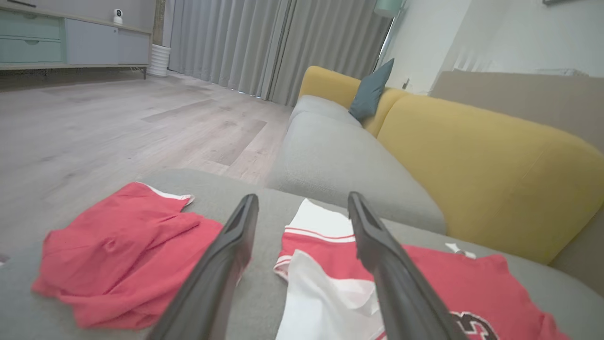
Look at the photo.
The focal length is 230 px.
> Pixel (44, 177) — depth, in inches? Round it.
Somewhere near 32 in.
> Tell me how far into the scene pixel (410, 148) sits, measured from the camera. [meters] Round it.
Looks like 1.13 m.
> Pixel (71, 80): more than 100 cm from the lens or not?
yes
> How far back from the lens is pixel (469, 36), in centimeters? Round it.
It's about 155 cm away.
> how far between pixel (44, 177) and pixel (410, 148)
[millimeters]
Somewhere around 1540 mm.
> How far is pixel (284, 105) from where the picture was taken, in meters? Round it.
Around 3.63 m.
